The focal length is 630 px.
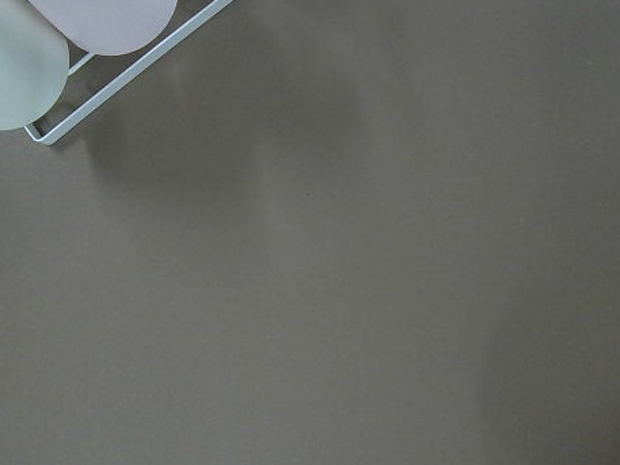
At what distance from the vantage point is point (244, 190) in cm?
42.7

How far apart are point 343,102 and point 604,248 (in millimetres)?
192

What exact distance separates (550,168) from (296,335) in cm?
19.8

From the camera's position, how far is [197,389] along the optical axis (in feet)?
1.400

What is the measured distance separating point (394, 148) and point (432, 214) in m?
0.051

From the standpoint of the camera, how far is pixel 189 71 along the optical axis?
43.4cm

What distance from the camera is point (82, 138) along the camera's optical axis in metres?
0.440

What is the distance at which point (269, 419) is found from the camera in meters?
0.421

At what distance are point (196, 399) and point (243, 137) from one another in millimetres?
180

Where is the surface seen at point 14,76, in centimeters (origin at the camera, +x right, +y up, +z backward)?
(-15.4, 8.1, -32.7)

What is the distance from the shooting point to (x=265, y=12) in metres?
0.430

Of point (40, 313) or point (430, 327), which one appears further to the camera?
point (40, 313)

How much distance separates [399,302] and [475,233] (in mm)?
67

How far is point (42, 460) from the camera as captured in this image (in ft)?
1.432

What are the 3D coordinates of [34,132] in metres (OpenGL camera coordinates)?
(-0.192, 0.070, -0.439)

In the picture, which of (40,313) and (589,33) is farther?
(40,313)

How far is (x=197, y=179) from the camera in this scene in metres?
0.431

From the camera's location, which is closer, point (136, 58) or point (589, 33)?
point (589, 33)

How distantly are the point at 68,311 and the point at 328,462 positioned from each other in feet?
0.674

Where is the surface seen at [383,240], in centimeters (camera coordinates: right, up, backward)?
(4.8, -0.5, -41.7)

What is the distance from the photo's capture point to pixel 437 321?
0.412 m
